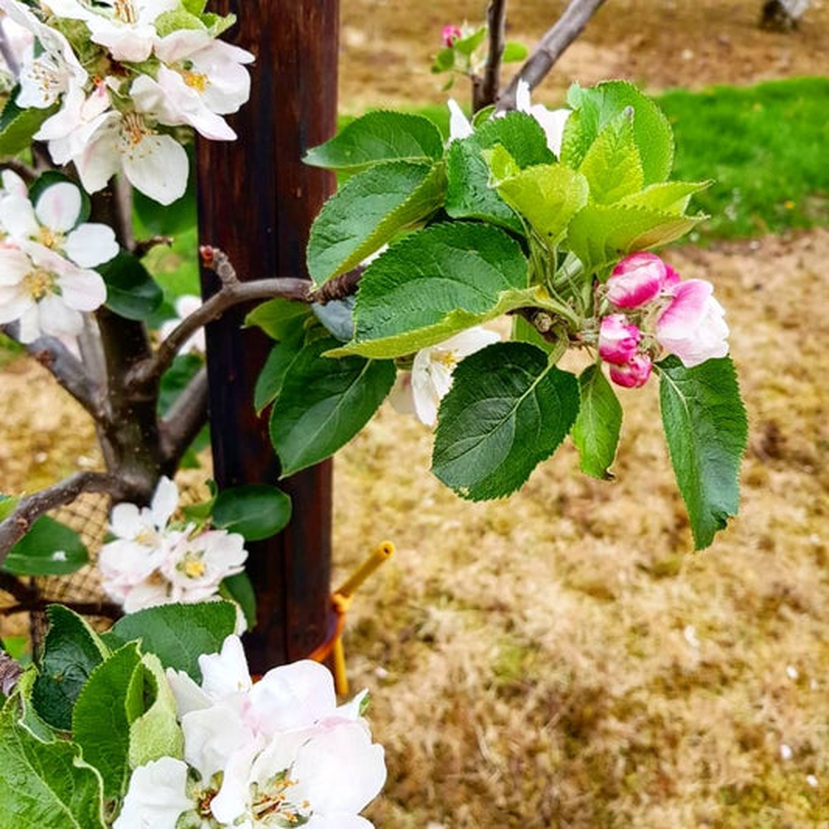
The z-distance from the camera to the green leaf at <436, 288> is 47.2 centimeters.
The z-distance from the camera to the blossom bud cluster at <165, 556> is 66.1 centimeters.
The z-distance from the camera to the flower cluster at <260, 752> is 44.9 centimeters.
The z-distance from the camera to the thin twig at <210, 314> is 60.4 centimeters.
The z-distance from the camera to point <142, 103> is 52.4 centimeters.
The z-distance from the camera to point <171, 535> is 66.5 centimeters.
